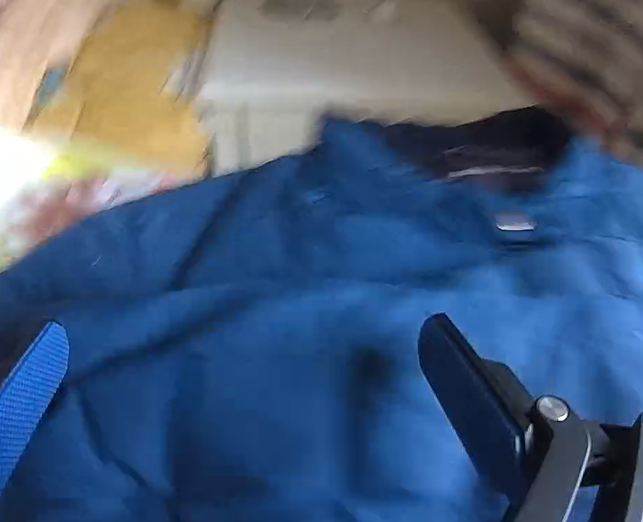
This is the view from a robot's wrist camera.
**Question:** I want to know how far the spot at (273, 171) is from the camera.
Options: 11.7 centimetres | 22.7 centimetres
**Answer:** 22.7 centimetres

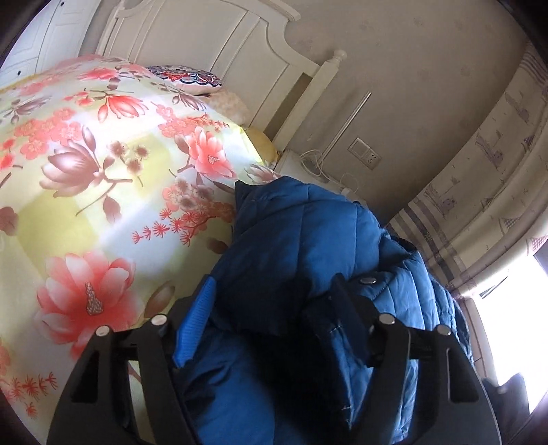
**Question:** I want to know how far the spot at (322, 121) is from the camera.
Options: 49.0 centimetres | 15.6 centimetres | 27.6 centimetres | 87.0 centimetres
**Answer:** 87.0 centimetres

